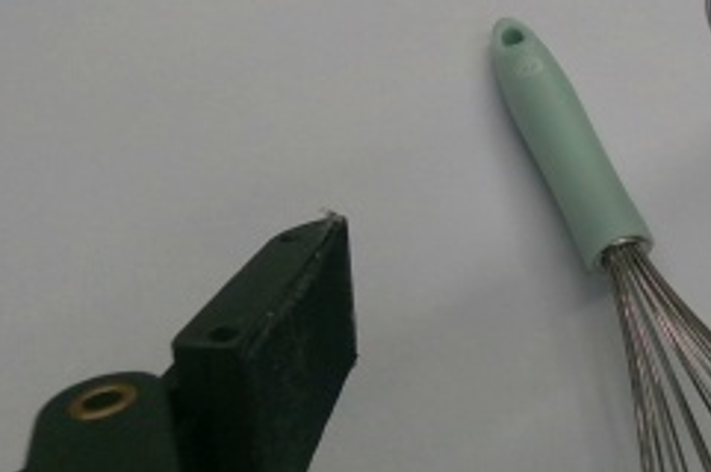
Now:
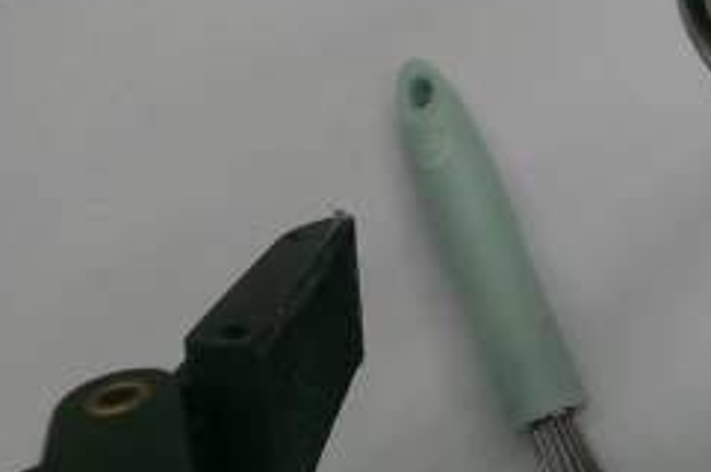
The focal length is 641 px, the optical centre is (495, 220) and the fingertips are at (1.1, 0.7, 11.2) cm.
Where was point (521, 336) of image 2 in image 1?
[595, 187]
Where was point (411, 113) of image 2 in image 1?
[504, 48]
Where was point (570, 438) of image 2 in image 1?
[642, 261]
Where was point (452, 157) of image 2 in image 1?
[543, 71]
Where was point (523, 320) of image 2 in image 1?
[597, 177]
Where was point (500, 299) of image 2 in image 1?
[577, 164]
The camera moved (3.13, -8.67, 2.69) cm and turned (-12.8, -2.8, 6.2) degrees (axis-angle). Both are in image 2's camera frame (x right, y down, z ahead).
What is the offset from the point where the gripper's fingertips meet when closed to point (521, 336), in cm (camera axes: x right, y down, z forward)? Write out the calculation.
Match in image 1: (595, 187)
Lens distortion: small
Without the rotation = (595, 187) rotated by (12.8, 2.8, -6.2) degrees = (620, 25)
Shift in y = 25 - 336 = -311 px
Pixels from centre = 25 - 220 = -195 px
Depth = (focal length * move down - pixels from centre * move ahead) / shift = (641 * (-8.67) - (-195) * 2.69) / (-311) = (-5557.47 - (-524.55)) / (-311) = -5032.92 / (-311) = 16.2 cm
Right of the camera = (x - centre x) * depth / focal length = (521 - 495) * 16.2 / 641 = 0.7 cm
Down from the camera = (y - centre y) * depth / focal length = (336 - 220) * 16.2 / 641 = 2.9 cm
From the fingertips = (right, down, depth) - fingertips = (0.7, 2.9, 16.2) - (1.1, 0.7, 11.2) = (-0.4, 2.2, 5.0) cm
Between the fingers? no
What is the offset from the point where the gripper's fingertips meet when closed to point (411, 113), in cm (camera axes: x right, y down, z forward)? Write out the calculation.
Match in image 1: (504, 48)
Lens distortion: small
Without the rotation = (504, 48) rotated by (12.8, 2.8, -6.2) degrees = (509, -120)
Shift in y = -120 - 113 = -233 px
Pixels from centre = -120 - 220 = -340 px
Depth = (focal length * move down - pixels from centre * move ahead) / shift = (641 * (-8.67) - (-340) * 2.69) / (-233) = (-5557.47 - (-914.6)) / (-233) = -4642.87 / (-233) = 19.9 cm
Right of the camera = (x - centre x) * depth / focal length = (411 - 495) * 19.9 / 641 = -2.6 cm
Down from the camera = (y - centre y) * depth / focal length = (113 - 220) * 19.9 / 641 = -3.3 cm
From the fingertips = (right, down, depth) - fingertips = (-2.6, -3.3, 19.9) - (1.1, 0.7, 11.2) = (-3.7, -4.0, 8.7) cm
Between the fingers? no
